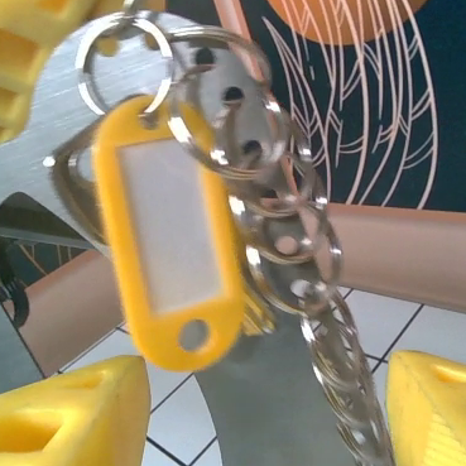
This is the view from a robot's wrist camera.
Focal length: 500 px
- finger alignment to the yellow tag at (162, 222): Left by 0.7 inches / up by 1.2 inches
- remaining stroke from the jaw tips to the yellow tag at (162, 222): 0.2 inches
